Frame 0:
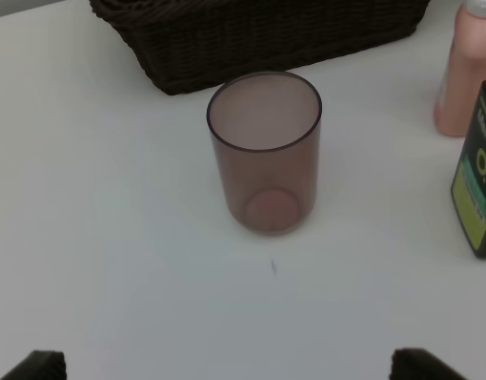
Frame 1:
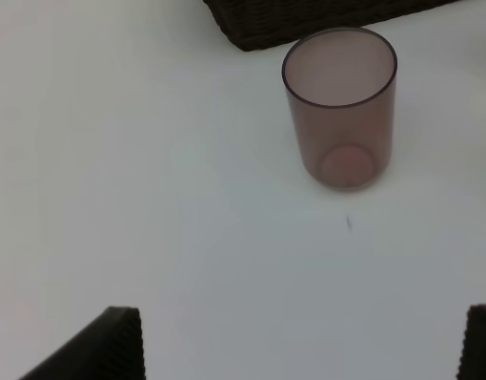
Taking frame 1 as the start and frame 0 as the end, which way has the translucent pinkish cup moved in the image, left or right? left
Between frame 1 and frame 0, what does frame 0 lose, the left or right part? left
